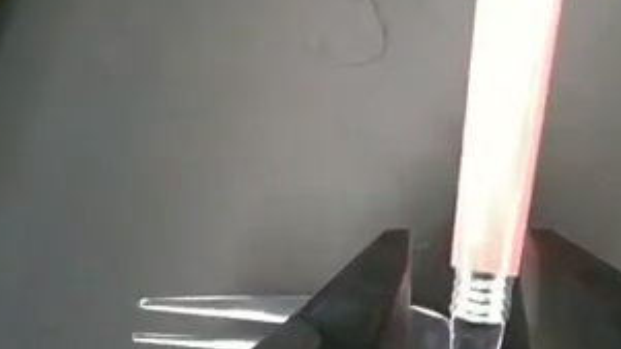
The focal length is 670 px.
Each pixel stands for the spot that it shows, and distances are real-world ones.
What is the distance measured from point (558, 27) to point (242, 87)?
0.219 ft

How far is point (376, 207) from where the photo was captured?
0.445 ft

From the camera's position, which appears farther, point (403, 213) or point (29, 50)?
point (29, 50)

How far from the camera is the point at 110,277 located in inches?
5.80

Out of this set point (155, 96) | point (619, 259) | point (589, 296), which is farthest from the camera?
point (155, 96)

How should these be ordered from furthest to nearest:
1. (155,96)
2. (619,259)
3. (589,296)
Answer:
(155,96) → (619,259) → (589,296)

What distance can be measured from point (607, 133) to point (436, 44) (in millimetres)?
39

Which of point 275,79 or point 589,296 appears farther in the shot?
point 275,79

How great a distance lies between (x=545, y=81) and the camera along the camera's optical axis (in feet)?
0.42

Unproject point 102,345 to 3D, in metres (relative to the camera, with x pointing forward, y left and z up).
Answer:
(0.147, 0.042, -0.035)

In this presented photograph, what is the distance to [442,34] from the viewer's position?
135 mm

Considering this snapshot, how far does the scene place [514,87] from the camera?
12.6 centimetres

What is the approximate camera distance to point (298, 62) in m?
0.14

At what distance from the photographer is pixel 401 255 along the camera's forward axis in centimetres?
9.3

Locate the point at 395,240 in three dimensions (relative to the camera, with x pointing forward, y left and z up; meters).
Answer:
(0.099, -0.013, -0.010)

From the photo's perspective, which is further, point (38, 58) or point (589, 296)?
point (38, 58)

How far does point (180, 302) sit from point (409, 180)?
53mm

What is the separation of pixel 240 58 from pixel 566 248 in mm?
81

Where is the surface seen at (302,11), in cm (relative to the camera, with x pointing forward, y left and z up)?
(14.2, 0.1, 3.5)

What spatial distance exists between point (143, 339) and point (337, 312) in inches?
3.19

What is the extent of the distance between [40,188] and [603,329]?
12.2 centimetres

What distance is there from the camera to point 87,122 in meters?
0.15

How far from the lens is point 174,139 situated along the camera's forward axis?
14.6cm
